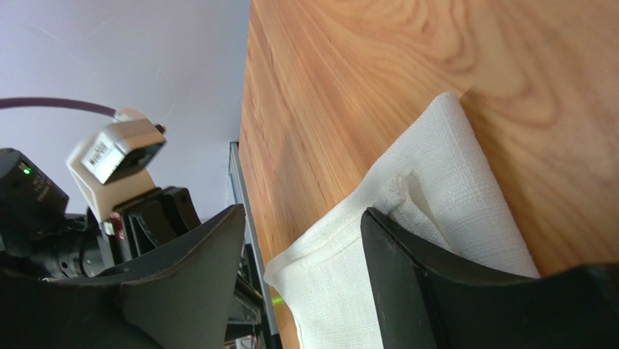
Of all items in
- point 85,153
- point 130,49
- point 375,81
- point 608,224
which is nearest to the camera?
point 608,224

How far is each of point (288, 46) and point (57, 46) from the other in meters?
0.349

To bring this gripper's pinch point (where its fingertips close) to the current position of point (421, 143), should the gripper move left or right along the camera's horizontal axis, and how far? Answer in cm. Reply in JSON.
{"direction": "right", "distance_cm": 4.2}

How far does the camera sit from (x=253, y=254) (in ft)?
1.592

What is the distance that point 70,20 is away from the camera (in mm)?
385

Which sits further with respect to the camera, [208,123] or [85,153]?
[208,123]

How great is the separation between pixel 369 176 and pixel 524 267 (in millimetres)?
74

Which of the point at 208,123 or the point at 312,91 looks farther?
the point at 208,123

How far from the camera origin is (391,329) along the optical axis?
10.1 centimetres

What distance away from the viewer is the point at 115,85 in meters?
0.468

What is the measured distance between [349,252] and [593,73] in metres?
0.130

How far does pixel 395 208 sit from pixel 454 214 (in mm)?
29

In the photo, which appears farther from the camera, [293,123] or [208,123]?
[208,123]

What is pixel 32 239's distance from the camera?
240 millimetres

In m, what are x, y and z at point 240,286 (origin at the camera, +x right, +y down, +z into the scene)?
(-0.052, 0.091, 0.249)

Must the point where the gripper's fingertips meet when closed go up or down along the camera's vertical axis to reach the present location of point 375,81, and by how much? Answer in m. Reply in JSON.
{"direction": "up", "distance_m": 0.060}

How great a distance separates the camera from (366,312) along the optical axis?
0.533 ft

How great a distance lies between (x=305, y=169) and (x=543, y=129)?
6.93 inches

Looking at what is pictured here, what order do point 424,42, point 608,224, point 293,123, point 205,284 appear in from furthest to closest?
point 293,123
point 424,42
point 205,284
point 608,224

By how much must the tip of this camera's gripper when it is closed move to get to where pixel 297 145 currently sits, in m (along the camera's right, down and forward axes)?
(-0.006, -0.040, 0.106)

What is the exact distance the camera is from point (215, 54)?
470 millimetres

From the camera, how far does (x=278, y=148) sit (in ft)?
1.018

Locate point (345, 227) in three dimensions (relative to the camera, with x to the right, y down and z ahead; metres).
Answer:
(0.022, 0.030, 0.173)

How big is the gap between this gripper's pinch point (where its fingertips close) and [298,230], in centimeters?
12.9

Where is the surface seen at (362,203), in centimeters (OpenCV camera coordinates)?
(2.8, 1.5, 15.4)

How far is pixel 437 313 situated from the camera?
0.066 meters

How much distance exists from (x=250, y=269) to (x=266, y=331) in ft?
0.310
